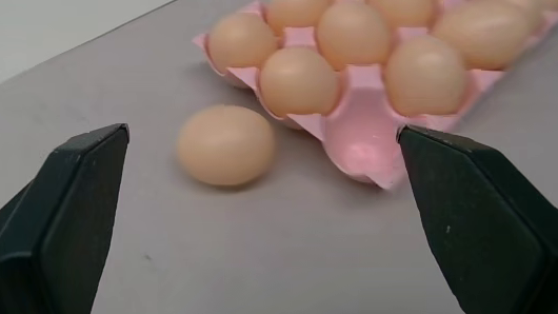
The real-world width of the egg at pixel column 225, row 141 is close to 4.6 cm.
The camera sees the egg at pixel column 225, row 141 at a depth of 18.6 cm.
